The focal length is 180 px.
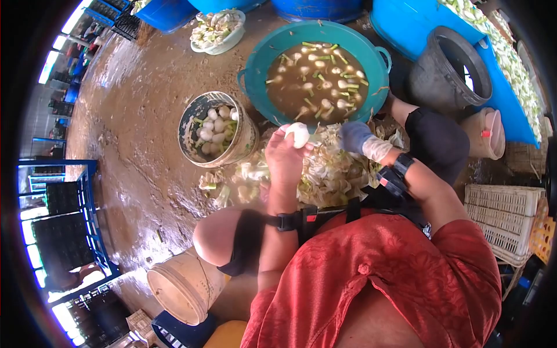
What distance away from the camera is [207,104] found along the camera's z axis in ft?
1.881

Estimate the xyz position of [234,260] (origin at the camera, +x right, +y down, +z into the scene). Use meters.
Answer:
(-0.116, 0.175, 0.327)

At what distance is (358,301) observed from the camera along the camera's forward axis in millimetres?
158

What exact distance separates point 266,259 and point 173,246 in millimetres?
798

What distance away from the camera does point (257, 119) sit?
0.733 metres

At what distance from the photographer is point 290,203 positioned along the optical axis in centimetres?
34.8

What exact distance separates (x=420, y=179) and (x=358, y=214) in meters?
0.161

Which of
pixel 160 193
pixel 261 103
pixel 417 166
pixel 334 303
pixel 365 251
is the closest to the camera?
pixel 334 303

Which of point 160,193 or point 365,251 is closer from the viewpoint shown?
point 365,251

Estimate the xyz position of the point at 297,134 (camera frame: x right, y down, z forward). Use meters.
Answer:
(0.013, -0.078, 0.321)

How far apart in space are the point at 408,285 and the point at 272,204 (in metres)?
0.273

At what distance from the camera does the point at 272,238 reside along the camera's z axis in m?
0.336

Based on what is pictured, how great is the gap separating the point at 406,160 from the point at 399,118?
0.887 feet

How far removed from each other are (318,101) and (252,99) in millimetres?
243

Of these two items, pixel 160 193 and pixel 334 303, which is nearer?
pixel 334 303

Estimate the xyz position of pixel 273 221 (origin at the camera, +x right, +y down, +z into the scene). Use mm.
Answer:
(-34, 88, 341)

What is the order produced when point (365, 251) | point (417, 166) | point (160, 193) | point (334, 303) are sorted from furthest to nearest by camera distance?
point (160, 193), point (417, 166), point (365, 251), point (334, 303)

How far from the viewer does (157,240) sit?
0.802 m

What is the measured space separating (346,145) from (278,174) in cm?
20.0

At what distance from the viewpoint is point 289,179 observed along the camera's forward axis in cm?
34.0

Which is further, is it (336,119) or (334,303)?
(336,119)

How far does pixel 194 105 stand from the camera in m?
0.535

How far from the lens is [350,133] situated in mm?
403
